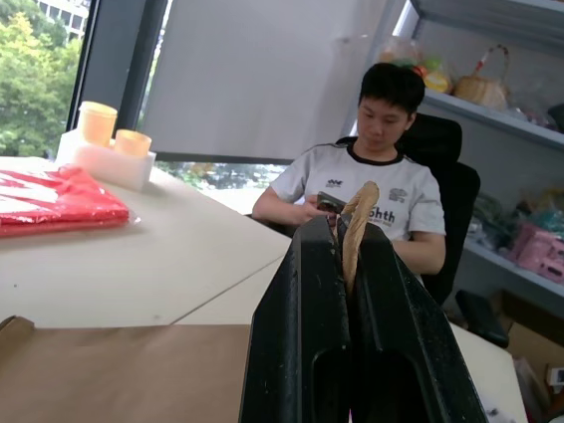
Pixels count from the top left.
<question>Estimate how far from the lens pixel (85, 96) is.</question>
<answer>1.064 meters</answer>
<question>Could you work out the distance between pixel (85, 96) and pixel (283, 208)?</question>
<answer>0.613 meters</answer>
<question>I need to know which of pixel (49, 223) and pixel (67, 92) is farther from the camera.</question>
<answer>Pixel (67, 92)</answer>
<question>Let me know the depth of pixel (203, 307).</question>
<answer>0.455 meters</answer>
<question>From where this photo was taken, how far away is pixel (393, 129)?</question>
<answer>1.143 meters</answer>
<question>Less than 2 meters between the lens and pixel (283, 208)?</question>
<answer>Yes</answer>
